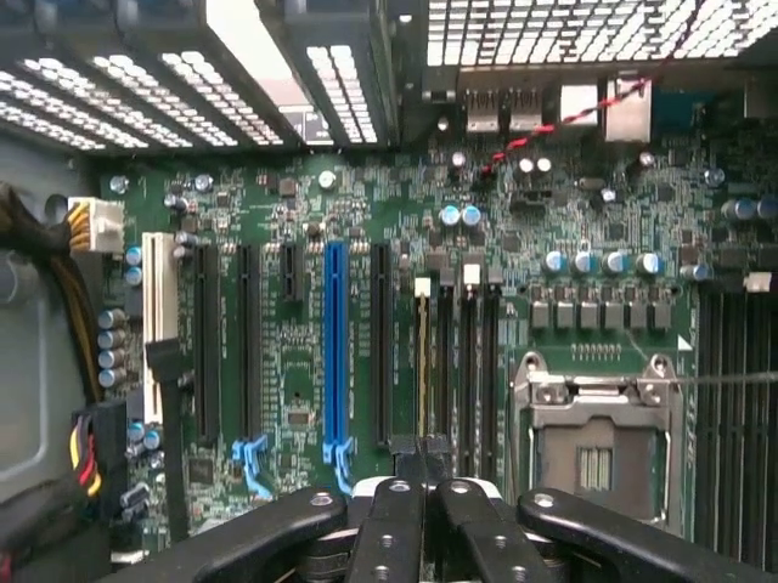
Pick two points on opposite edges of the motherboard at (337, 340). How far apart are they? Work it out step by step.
Real size ≈ 27.3 cm
Opposite edges: (101, 347), (697, 330)
Apparent size = sqrt((697 - 101)^2 + (347 - 330)^2) = 596 px
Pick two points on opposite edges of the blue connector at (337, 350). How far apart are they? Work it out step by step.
Real size ≈ 10.5 cm
Opposite edges: (337, 242), (337, 480)
Apparent size = 480 - 242 = 238 px
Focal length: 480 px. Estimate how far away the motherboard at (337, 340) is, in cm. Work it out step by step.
Distance = focal length * real size / apparent size = 480 * 27.3 / 596 = 22.0 cm
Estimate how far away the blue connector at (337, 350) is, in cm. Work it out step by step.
Distance = focal length * real size / apparent size = 480 * 10.5 / 238 = 21.2 cm
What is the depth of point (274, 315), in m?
0.226
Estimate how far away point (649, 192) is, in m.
0.212
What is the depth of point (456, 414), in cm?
21.9
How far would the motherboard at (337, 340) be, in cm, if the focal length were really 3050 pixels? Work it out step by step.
Distance = focal length * real size / apparent size = 3050 * 27.3 / 596 = 139.7 cm
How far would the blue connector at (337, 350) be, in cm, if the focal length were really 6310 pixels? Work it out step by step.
Distance = focal length * real size / apparent size = 6310 * 10.5 / 238 = 278.4 cm
